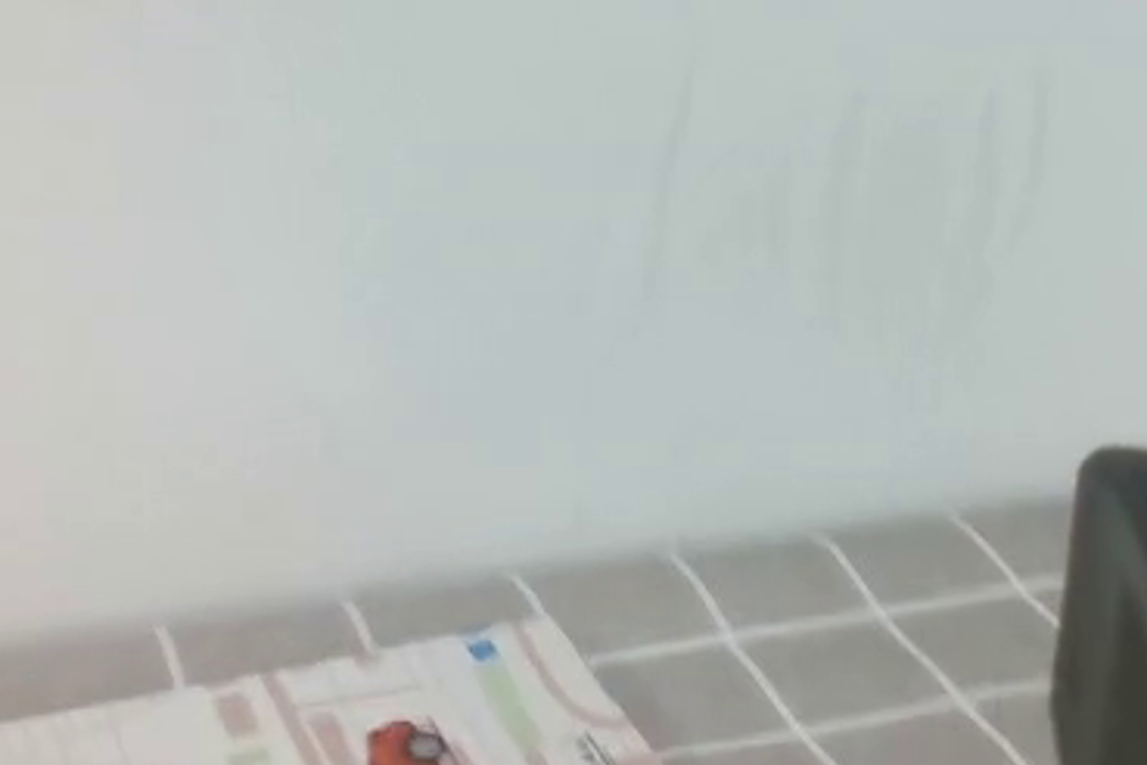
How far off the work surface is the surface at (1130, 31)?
Its height is 0.154 m.
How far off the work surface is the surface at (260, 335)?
It's 0.082 m up.
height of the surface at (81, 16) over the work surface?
Its height is 0.167 m.
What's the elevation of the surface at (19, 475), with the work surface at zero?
It's 0.049 m up.
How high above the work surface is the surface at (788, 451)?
Its height is 0.027 m.
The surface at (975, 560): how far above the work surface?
Its height is 0.000 m.
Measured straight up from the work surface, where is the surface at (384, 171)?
Its height is 0.125 m.
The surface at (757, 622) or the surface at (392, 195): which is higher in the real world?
The surface at (392, 195) is higher.
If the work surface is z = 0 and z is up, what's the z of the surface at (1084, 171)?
Its height is 0.112 m.
